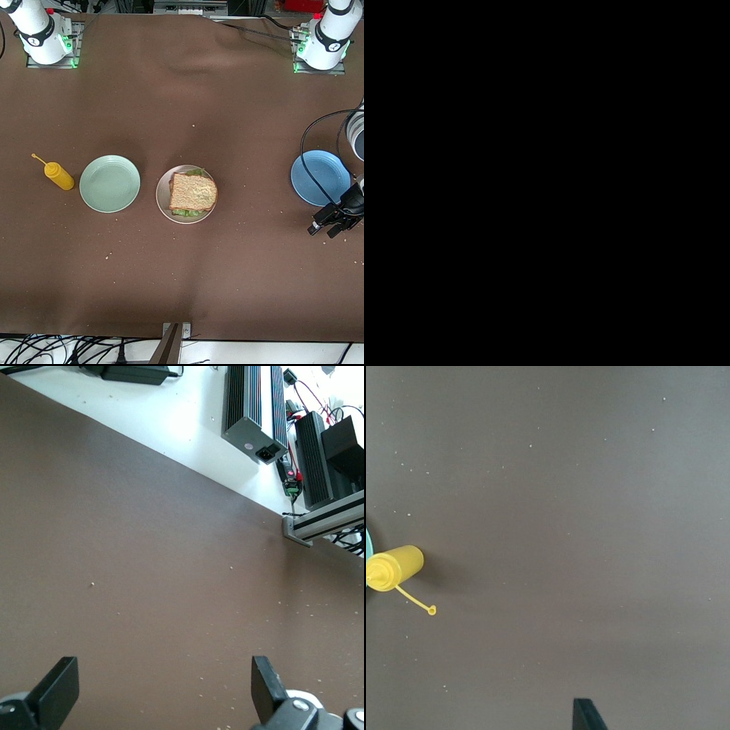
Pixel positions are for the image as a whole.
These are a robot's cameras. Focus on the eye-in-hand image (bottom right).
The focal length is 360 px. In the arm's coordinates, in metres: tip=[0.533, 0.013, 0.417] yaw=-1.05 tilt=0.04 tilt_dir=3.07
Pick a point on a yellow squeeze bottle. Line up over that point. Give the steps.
Yellow squeeze bottle: pixel (395, 568)
Spot straight below the gripper: (491, 575)
Error right in the picture ≈ -0.113 m
Error up in the picture ≈ 0.029 m
Picture right, in the arm's axes = (cos(yaw), sin(yaw)) = (cos(-1.05), sin(-1.05)) = (0.498, -0.867)
Picture up, in the arm's axes = (-sin(yaw), cos(yaw)) = (0.867, 0.498)
Move = error right × picture right + error up × picture up = -0.113 × (0.498, -0.867) + 0.029 × (0.867, 0.498) = (-0.031, 0.112) m
Goal = tip + move = (0.533, 0.013) + (-0.031, 0.112) = (0.502, 0.125) m
Distance to move = √((-0.031)² + 0.112²) = 0.116 m
Lined up already (within 0.02 m)? 0.116 ≥ 0.02, so no
